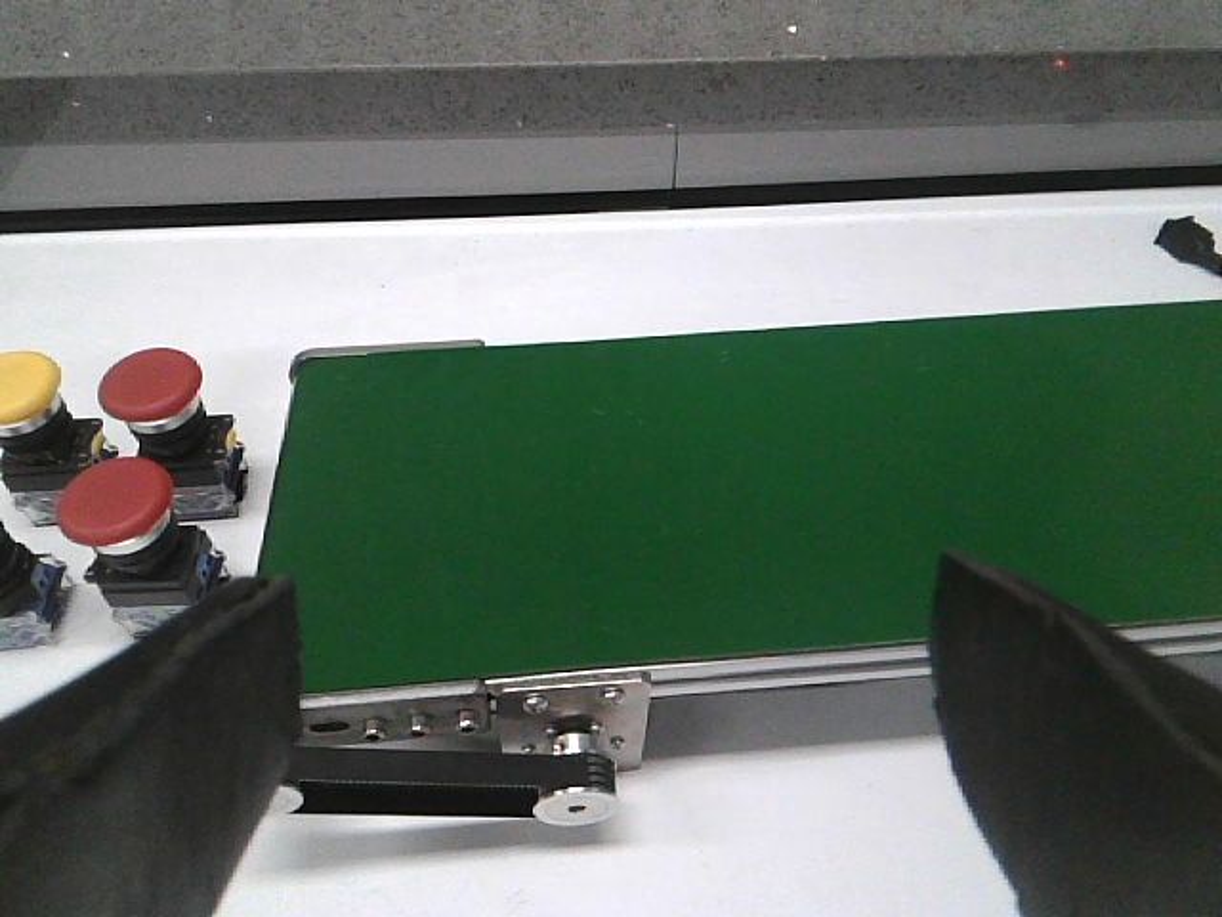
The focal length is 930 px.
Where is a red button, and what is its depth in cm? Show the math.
Pixel: (155, 383)
Edge pixels: (100, 384), (199, 384)
Apparent size = 199 - 100 = 99 px
Actual size ≈ 3.7 cm
Depth = focal length · actual size / apparent size = 930 · 3.7 / 99 = 34.8 cm
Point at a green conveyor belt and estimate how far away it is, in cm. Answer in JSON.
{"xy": [545, 507], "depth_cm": 33.4}
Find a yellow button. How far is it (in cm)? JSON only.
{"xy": [27, 373], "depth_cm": 36.9}
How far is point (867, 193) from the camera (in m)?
0.585
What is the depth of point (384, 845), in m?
0.323
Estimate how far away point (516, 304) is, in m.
0.513
